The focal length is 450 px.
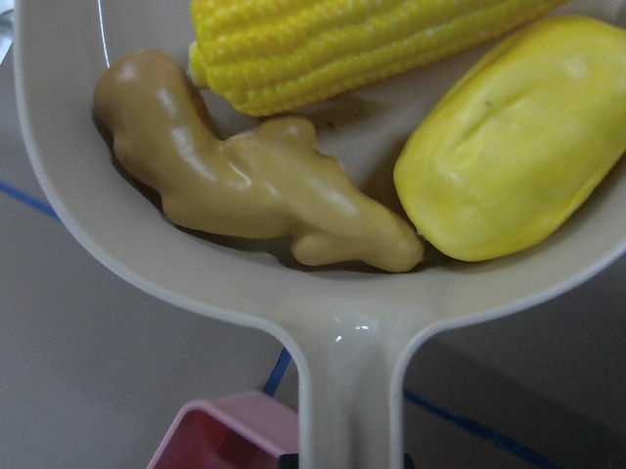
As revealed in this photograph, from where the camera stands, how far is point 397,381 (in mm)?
130

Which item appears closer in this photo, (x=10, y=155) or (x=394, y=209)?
(x=394, y=209)

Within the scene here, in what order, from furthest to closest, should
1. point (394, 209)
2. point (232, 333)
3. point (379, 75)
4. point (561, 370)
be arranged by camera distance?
point (232, 333) > point (561, 370) > point (394, 209) > point (379, 75)

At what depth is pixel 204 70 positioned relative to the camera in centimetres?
15.1

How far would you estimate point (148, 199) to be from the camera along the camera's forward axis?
17.2 cm

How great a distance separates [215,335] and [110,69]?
0.840 feet

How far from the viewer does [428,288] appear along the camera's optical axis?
153 mm

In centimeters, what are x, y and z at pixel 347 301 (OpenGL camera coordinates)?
(1.1, -2.1, -15.0)

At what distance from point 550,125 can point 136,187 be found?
14.1 cm

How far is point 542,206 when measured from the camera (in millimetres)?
136

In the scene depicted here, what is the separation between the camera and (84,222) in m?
0.142

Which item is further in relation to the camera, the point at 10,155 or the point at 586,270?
the point at 10,155

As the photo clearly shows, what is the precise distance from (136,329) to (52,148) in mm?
271

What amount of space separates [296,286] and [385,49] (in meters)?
0.083

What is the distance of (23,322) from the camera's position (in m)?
0.412

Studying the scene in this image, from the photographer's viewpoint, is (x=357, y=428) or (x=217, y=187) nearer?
(x=357, y=428)

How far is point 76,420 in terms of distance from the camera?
388 mm

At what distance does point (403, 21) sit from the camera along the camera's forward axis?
13.5 cm

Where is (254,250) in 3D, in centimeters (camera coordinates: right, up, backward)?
(-2.3, -0.5, -17.8)

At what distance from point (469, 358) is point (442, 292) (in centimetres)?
21.3

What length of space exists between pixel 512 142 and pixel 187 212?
108mm

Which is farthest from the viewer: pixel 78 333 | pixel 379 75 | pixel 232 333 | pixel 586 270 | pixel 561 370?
pixel 78 333

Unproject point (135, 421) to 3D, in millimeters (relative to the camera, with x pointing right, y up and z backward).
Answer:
(-148, -154, -378)
